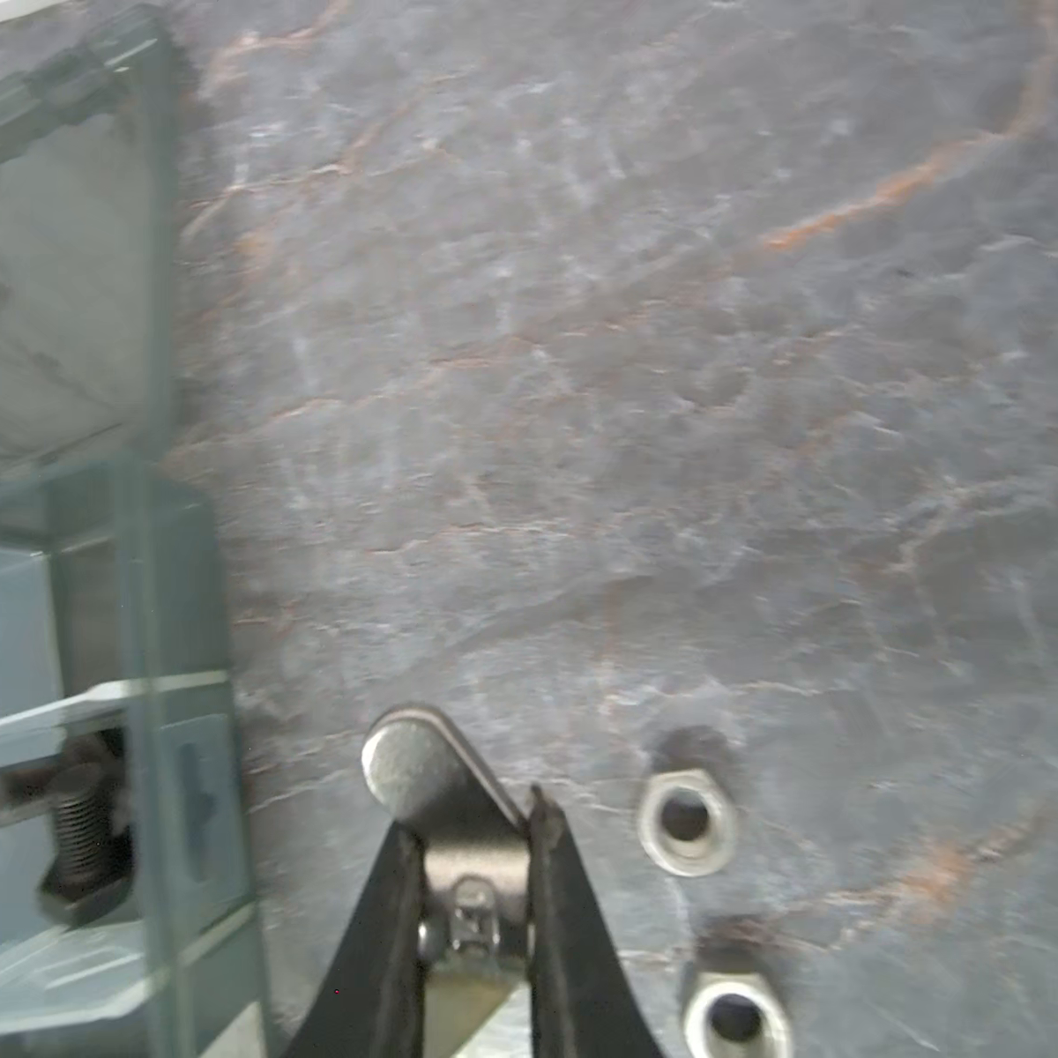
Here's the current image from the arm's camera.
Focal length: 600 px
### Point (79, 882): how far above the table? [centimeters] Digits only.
2.4

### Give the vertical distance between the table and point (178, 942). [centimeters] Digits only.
4.6

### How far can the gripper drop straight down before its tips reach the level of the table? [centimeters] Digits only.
8.5

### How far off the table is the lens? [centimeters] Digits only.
18.4

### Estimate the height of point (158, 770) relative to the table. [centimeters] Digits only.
4.7

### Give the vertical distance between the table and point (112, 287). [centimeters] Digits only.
0.0

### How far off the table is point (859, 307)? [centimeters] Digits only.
0.0

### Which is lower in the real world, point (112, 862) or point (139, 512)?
point (112, 862)

